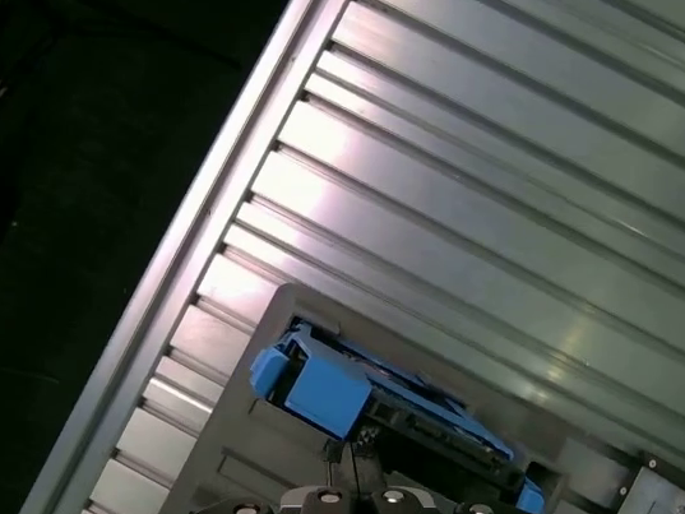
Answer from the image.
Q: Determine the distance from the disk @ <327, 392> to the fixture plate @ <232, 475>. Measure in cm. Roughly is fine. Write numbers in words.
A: Eighteen centimetres.
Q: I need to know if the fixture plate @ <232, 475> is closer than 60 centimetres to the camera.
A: Yes.
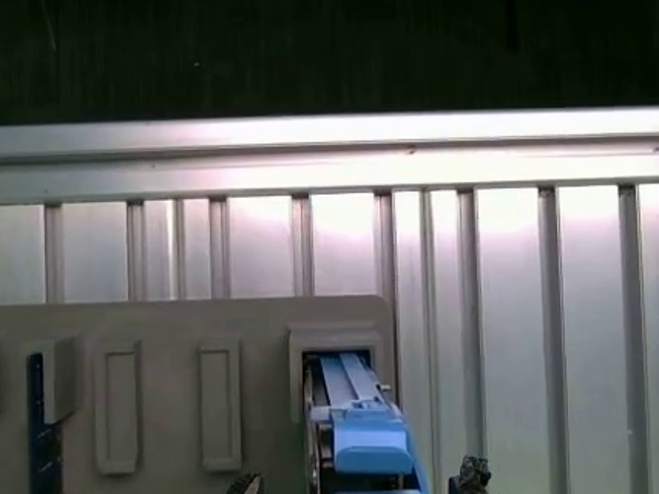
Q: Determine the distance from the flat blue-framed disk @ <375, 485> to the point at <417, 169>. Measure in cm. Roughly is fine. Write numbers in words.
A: Eighteen centimetres.
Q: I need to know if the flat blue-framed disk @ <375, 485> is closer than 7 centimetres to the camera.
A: No.
